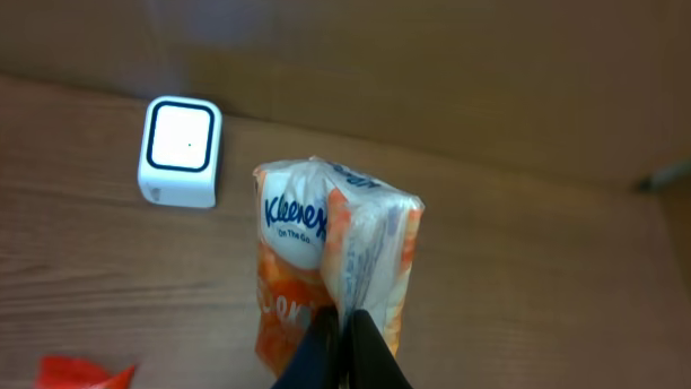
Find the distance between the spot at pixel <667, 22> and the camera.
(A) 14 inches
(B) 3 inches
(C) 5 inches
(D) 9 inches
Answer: (A) 14 inches
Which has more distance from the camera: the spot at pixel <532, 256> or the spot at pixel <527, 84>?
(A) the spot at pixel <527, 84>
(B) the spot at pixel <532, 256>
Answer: (B) the spot at pixel <532, 256>
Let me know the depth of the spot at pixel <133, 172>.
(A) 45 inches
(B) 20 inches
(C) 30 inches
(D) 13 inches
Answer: (B) 20 inches
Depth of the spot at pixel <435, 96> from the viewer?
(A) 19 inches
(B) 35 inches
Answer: (A) 19 inches
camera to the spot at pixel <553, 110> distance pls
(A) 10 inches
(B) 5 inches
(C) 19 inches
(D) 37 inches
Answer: (C) 19 inches
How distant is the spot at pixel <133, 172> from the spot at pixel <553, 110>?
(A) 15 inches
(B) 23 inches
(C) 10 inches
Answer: (B) 23 inches
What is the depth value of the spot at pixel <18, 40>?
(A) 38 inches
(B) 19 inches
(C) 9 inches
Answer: (B) 19 inches
